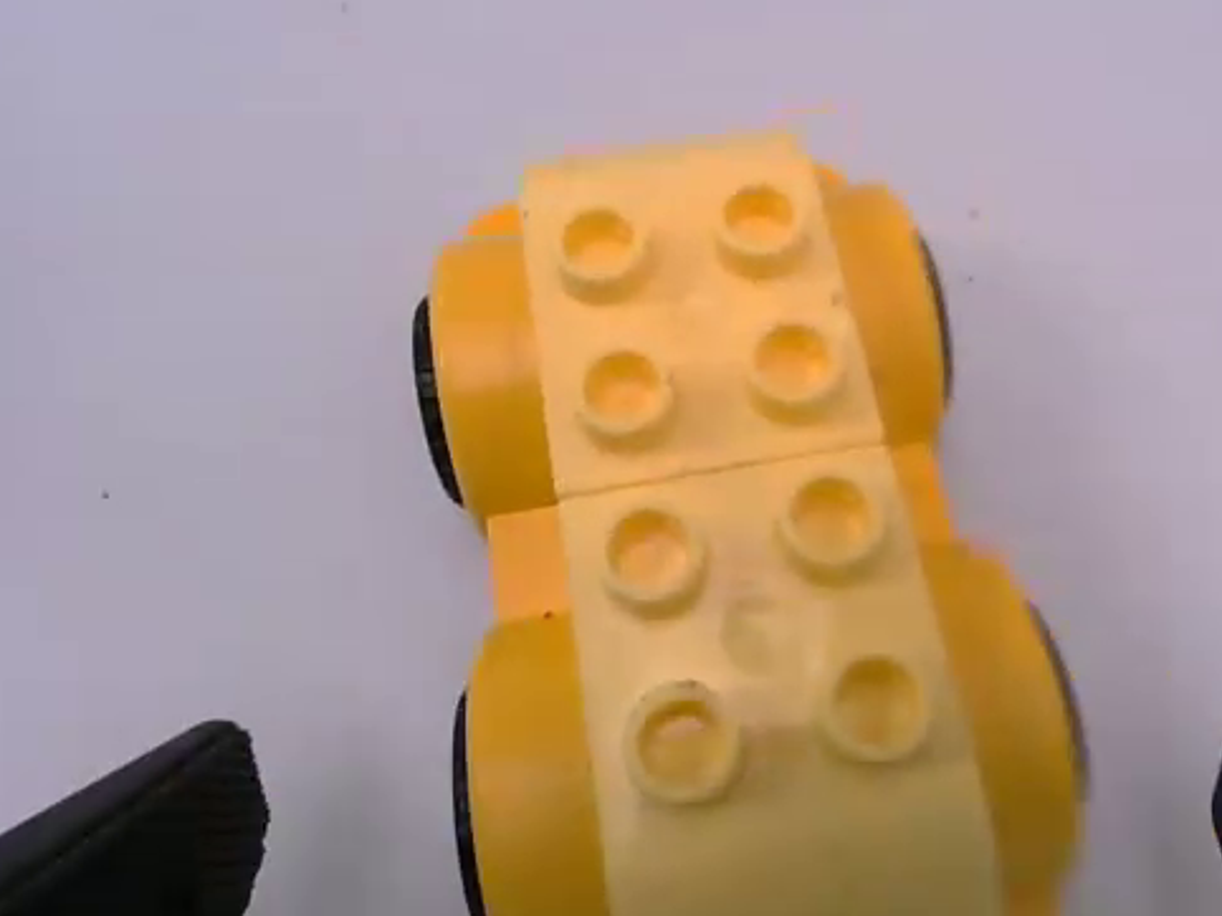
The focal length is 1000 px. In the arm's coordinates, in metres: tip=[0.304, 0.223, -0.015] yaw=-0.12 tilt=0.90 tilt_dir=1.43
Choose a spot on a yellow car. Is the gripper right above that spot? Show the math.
Yellow car: at (750, 628)
Spot straight below the gripper: (736, 772)
Error right in the image ≈ 0.001 m
Error up in the image ≈ 0.010 m
Image right, in the arm's axes = (cos(yaw), sin(yaw)) = (cos(-0.12), sin(-0.12)) = (0.993, -0.120)
Image up, in the arm's axes = (-sin(yaw), cos(yaw)) = (0.120, 0.993)
Move = error right × image right + error up × image up = 0.001 × (0.993, -0.120) + 0.010 × (0.120, 0.993) = (0.002, 0.010) m
Target = tip + move = (0.304, 0.223) + (0.002, 0.010) = (0.306, 0.233) m
Distance to move = √(0.002² + 0.010²) = 0.010 m
Lined up (within 0.02 m)? 0.010 < 0.02, so yes
